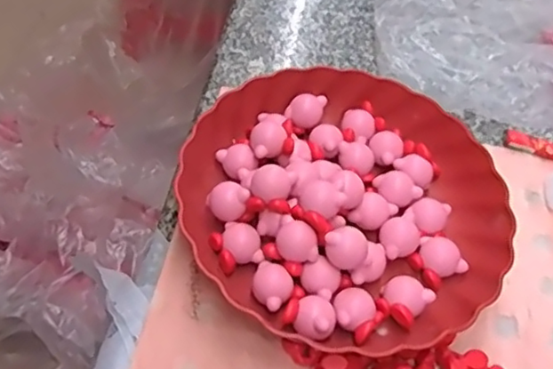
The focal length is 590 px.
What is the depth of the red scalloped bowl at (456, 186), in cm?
45.6
